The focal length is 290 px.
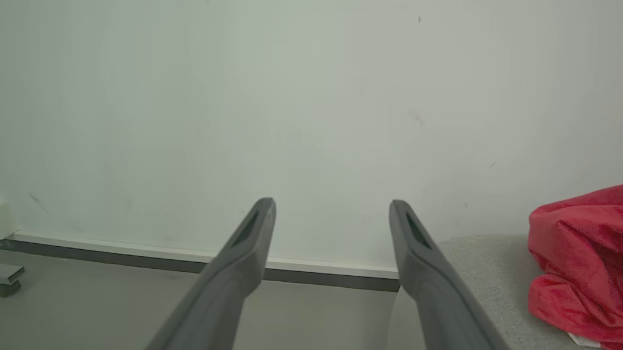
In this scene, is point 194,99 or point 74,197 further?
point 74,197

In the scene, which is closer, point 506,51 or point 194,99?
point 506,51

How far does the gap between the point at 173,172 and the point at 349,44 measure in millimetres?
430

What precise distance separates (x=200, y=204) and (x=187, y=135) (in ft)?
0.507

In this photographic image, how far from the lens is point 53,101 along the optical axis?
22.77 inches

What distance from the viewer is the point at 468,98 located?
47.0cm

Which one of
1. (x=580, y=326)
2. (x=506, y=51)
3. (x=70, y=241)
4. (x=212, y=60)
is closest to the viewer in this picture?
(x=580, y=326)

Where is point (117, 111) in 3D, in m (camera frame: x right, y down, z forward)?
(-0.370, -0.122, 0.570)

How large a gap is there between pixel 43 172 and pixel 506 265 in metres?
0.880

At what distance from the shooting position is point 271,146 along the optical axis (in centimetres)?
56.0

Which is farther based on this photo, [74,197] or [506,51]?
[74,197]

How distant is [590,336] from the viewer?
7.59 inches

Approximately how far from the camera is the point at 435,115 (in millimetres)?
492

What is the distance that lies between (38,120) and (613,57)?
1.058 m

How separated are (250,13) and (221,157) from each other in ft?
0.879

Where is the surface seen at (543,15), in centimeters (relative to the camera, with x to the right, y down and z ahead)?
(35.5, -24.5, 39.9)

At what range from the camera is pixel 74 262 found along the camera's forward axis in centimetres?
74.5

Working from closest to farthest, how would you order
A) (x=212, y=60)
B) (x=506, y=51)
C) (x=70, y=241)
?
(x=506, y=51) < (x=212, y=60) < (x=70, y=241)

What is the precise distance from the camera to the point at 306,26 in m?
0.460

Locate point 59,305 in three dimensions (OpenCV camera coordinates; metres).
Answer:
(-0.529, 0.274, 0.634)

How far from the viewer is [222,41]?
19.24 inches

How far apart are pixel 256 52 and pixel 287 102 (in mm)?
97

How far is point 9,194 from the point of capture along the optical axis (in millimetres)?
700
